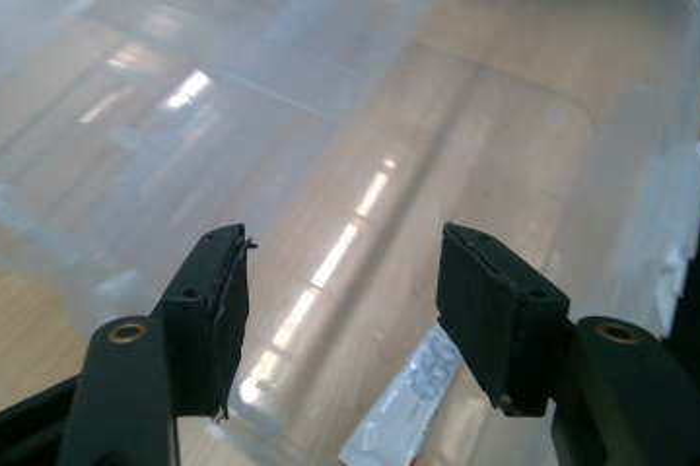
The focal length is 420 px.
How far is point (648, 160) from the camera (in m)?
0.285
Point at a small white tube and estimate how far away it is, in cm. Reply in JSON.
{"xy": [389, 437], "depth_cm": 21.3}
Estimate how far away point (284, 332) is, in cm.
24.1
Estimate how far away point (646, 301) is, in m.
0.239
